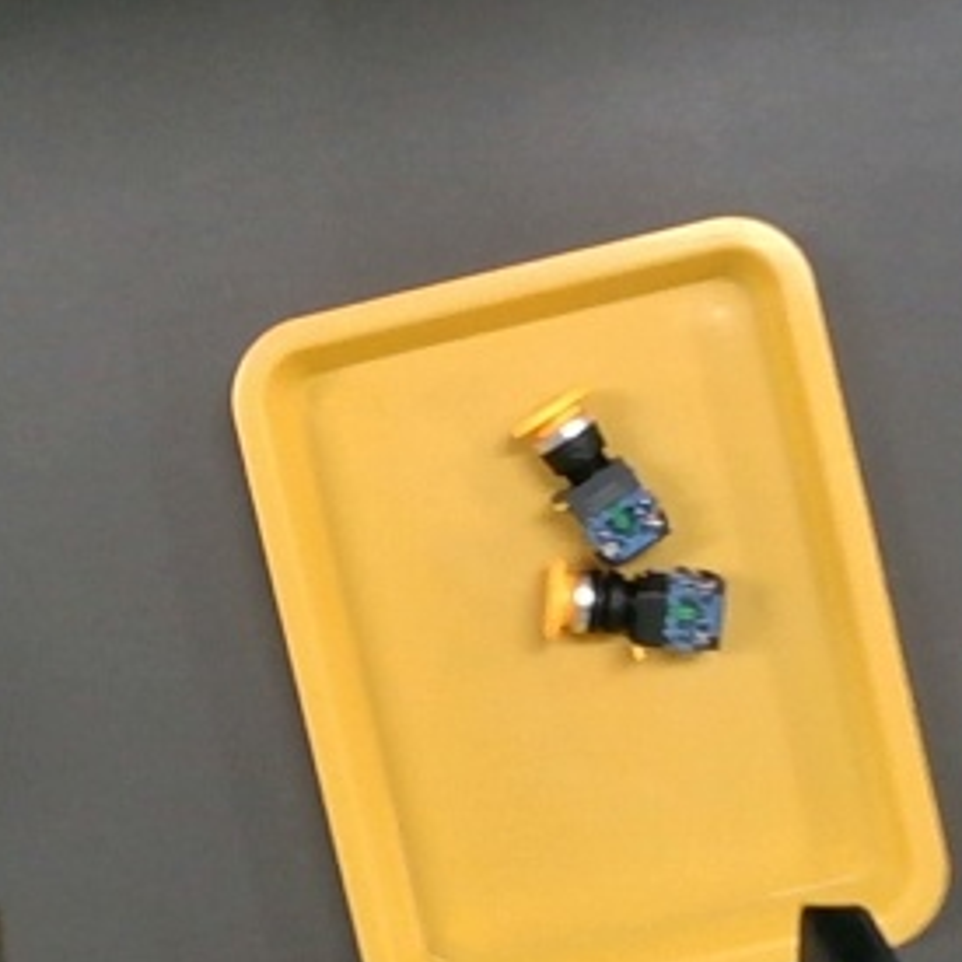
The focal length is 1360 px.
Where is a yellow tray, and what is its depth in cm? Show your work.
Position in the image: (575, 823)
Edge pixels: (300, 700), (879, 564)
Span in pixels = sqrt((879 - 300)^2 + (700 - 564)^2) = 595 px
True span ≈ 26.7 cm
Depth = focal length * true span / span in pixels = 1360 * 26.7 / 595 = 61.0 cm
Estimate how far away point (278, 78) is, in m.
0.635
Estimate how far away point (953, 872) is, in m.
0.626
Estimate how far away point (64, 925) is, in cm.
65.6
